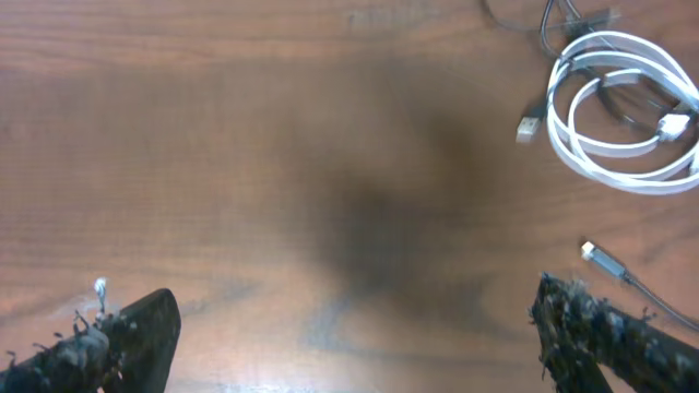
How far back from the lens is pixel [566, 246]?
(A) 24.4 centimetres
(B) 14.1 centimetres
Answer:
(A) 24.4 centimetres
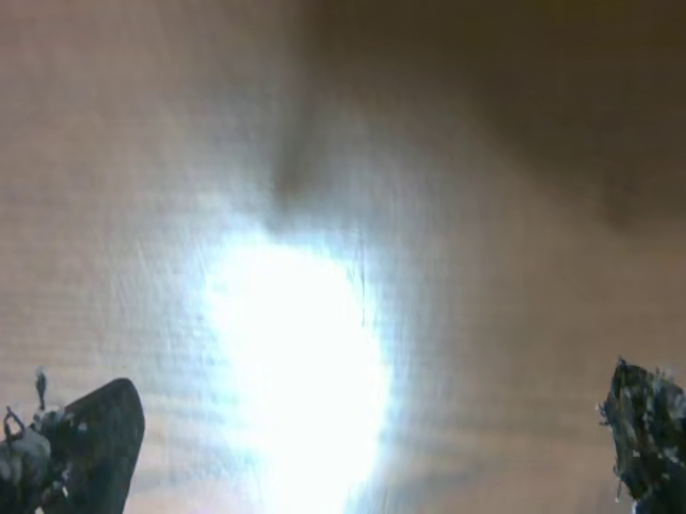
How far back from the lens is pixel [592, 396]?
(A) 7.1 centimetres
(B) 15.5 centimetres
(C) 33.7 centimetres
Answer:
(B) 15.5 centimetres
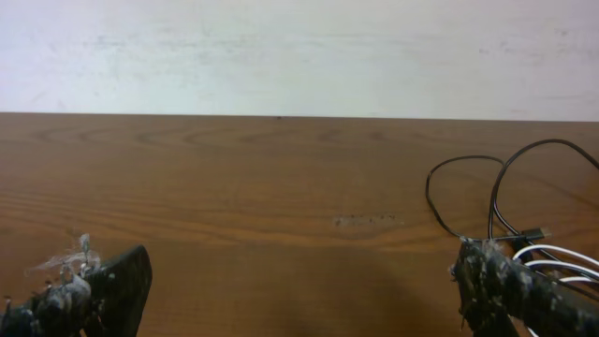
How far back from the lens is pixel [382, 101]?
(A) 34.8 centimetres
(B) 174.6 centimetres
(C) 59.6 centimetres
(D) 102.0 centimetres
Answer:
(C) 59.6 centimetres
